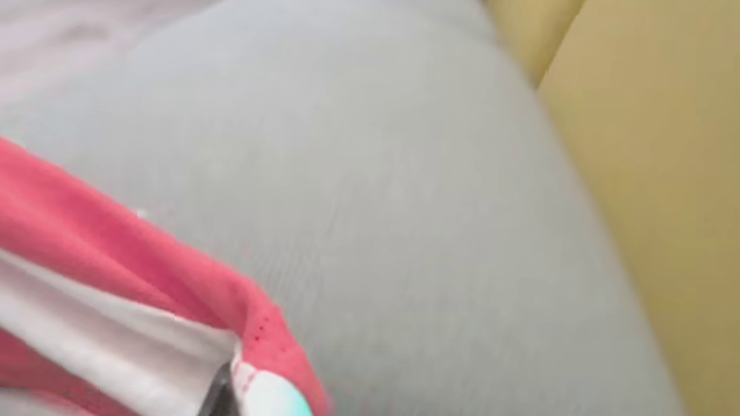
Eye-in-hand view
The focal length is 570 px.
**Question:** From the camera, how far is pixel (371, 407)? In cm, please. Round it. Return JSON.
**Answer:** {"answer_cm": 30}

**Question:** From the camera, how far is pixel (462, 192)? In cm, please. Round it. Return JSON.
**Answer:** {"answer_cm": 53}

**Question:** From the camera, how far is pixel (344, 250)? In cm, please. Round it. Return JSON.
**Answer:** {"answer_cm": 38}

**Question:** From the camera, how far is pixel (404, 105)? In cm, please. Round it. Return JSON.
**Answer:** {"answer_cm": 67}

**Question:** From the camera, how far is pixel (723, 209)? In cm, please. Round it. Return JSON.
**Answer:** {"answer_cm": 54}

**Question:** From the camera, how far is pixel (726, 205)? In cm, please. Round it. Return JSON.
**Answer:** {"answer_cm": 54}

